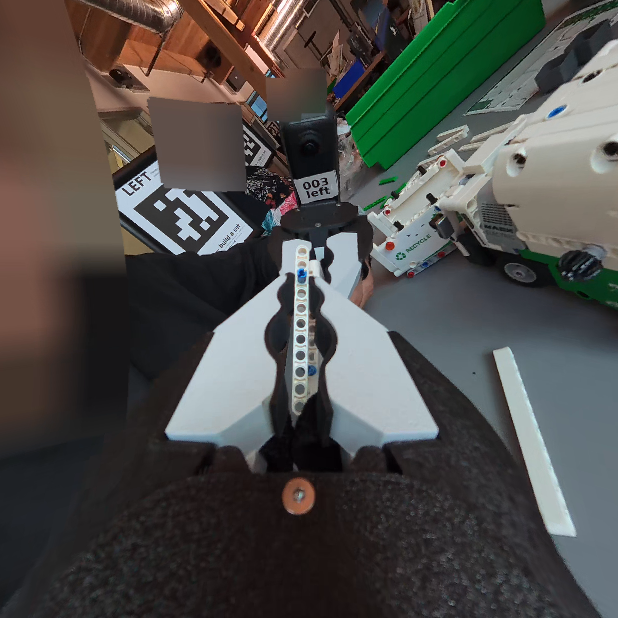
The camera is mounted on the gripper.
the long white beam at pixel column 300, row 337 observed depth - 0.147m
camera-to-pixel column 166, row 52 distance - 4.349m
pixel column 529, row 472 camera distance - 0.123m
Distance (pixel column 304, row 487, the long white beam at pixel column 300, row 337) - 0.097m
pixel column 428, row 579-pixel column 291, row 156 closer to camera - pixel column 428, row 579
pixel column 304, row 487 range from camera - 0.052m
